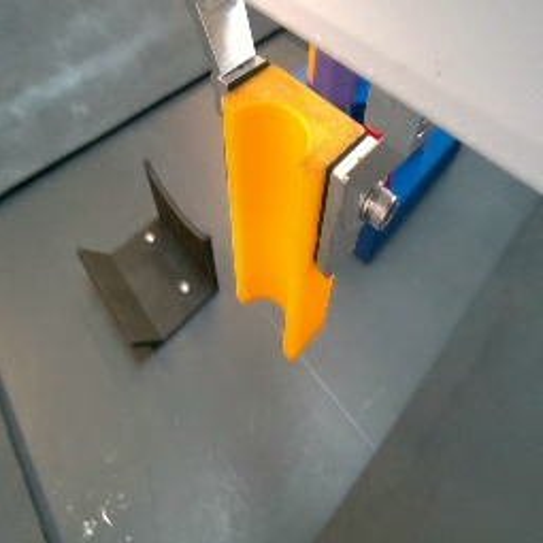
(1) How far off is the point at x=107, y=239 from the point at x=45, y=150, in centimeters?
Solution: 15.7
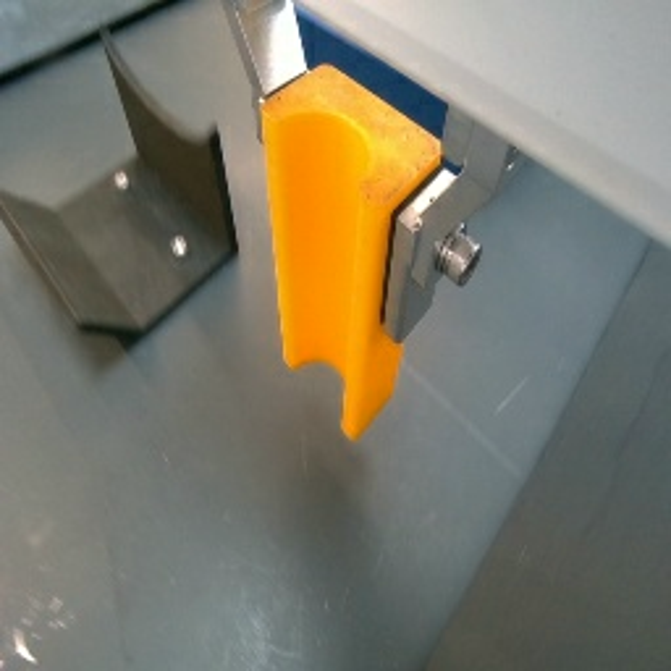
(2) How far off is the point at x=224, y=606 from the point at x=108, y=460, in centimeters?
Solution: 8.9
